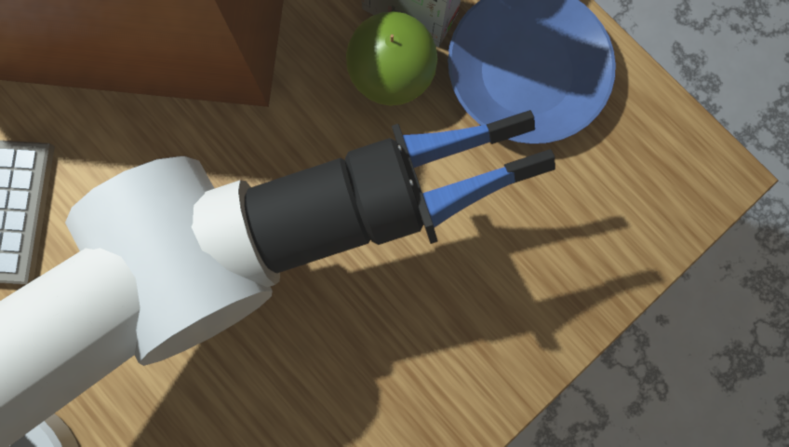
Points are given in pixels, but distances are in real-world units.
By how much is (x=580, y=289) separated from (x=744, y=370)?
1.047m

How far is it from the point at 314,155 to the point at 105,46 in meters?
0.199

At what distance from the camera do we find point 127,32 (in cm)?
51.6

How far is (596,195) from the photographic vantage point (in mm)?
642

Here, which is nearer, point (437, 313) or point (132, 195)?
point (132, 195)

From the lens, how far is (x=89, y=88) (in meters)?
0.653

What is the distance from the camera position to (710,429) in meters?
1.442

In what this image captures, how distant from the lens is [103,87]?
0.646m

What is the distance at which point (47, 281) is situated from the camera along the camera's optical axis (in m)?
0.454

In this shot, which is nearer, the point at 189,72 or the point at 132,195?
the point at 132,195

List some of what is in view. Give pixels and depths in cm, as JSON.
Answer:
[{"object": "plate", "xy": [532, 64], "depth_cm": 65.9}]

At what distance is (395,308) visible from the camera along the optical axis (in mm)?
622

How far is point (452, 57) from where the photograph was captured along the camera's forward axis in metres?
0.639

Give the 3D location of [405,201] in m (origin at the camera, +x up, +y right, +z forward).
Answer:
(0.015, 0.007, 0.476)

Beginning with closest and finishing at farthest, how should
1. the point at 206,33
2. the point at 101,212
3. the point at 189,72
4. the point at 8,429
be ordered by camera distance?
the point at 8,429 → the point at 101,212 → the point at 206,33 → the point at 189,72

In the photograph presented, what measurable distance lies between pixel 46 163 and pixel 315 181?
0.302 m

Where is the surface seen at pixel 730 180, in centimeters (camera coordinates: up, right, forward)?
(4.1, 31.5, 64.5)

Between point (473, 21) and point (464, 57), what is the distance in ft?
0.114
